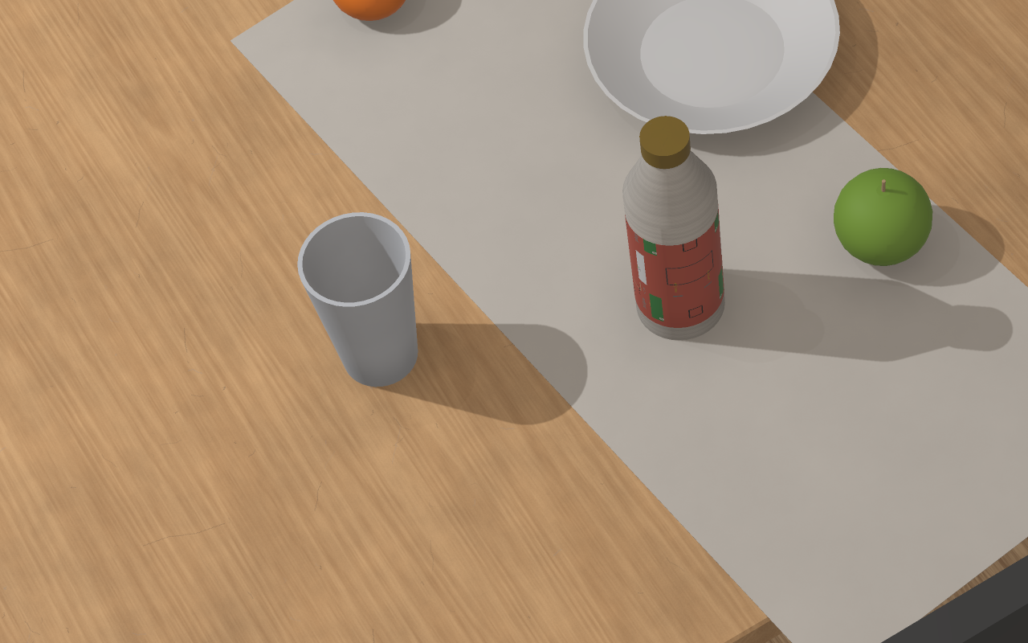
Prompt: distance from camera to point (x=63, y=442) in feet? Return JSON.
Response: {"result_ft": 5.6}

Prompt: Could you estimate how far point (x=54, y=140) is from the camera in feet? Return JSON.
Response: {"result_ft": 6.1}

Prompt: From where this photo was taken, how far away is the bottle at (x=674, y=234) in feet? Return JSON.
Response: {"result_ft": 5.3}

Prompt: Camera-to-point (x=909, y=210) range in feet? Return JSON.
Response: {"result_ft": 5.5}

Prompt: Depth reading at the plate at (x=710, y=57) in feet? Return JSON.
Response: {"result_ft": 6.0}

